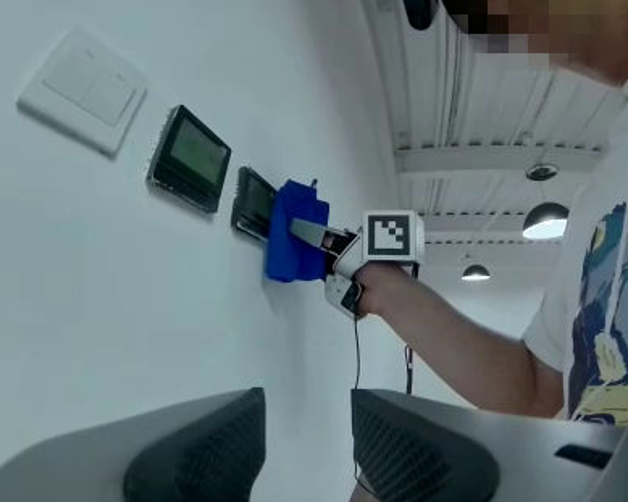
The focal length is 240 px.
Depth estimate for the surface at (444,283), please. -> 156.3 inches
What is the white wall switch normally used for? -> It is normally used to turn lights on and off.
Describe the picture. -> A person wearing a gripper device on one hand holds a blue cloth against one of two dark-framed panels on a white wall, beside a white switch, with pendant lamps hanging behind.
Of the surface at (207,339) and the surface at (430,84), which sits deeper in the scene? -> The surface at (430,84)
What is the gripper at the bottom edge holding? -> Nothing; its jaws are open and empty.
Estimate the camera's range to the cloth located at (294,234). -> 15.0 inches
